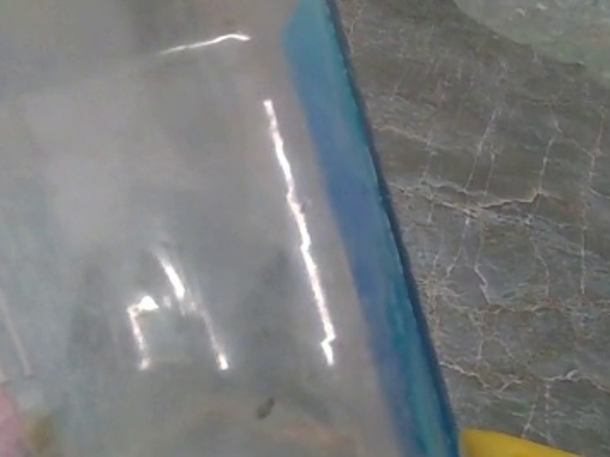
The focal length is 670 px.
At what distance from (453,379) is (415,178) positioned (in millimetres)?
69

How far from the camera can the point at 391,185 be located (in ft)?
0.773

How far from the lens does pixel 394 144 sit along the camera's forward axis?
242 millimetres

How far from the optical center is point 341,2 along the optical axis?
0.274 meters

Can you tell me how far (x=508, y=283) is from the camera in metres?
0.214

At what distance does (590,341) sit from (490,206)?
52 millimetres

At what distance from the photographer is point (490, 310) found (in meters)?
0.212

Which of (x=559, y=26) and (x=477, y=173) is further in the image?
(x=477, y=173)

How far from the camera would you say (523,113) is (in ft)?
0.779

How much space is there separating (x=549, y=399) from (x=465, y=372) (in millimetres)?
24

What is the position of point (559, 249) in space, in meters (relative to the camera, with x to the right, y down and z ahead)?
(0.080, 0.006, 0.216)

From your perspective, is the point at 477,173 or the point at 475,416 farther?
the point at 477,173

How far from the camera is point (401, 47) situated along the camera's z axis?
10.18 inches

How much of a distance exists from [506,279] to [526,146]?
0.049m

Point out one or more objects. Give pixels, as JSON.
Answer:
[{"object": "blurred clear bottle", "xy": [136, 317]}]

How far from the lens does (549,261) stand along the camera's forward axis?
215mm

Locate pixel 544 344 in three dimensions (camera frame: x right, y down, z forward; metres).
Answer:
(0.071, 0.035, 0.205)
